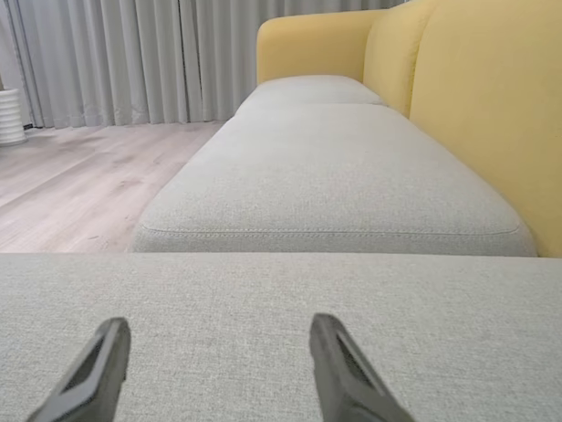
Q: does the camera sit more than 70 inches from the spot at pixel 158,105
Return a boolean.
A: True
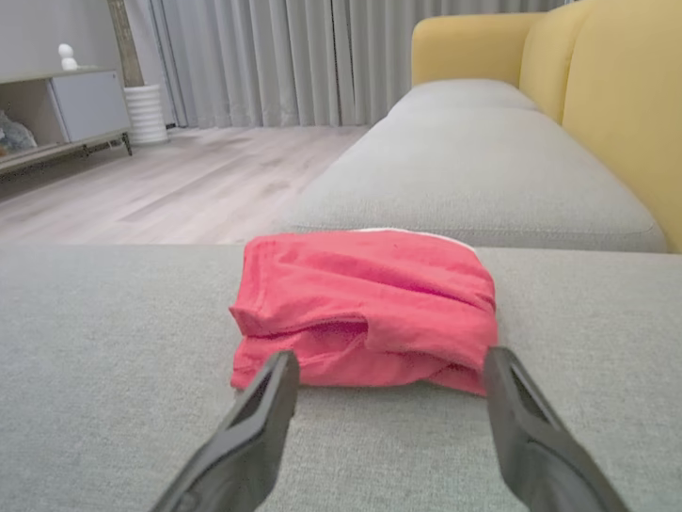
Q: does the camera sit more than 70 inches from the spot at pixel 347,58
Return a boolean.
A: True
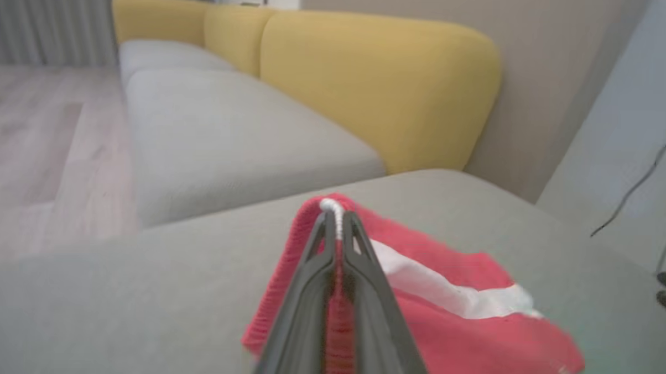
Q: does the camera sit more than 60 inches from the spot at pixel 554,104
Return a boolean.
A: False
